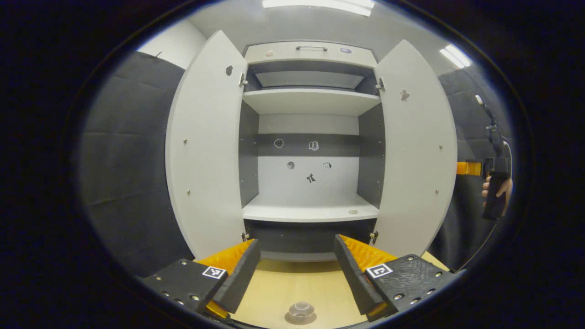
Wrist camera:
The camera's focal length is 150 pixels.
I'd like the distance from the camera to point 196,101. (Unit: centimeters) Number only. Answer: 21.5
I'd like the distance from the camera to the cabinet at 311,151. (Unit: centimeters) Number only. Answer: 70.2
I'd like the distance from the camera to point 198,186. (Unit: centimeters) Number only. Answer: 25.1
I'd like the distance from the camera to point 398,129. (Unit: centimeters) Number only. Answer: 32.4
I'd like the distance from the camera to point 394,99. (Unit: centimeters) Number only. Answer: 31.4
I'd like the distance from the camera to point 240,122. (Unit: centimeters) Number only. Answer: 48.2
